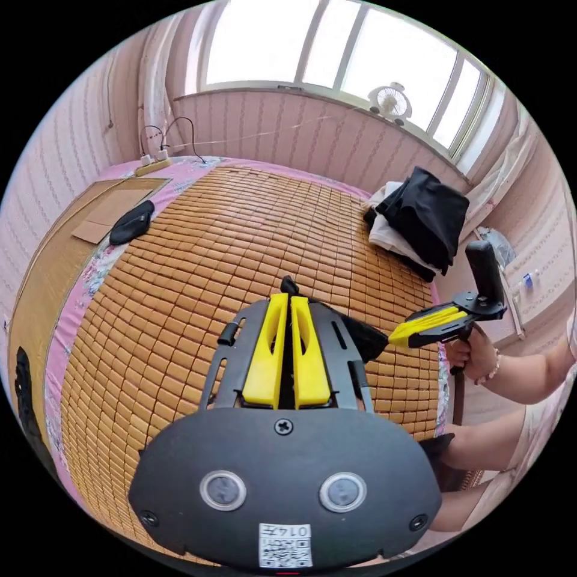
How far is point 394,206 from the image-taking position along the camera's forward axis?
1.162 ft
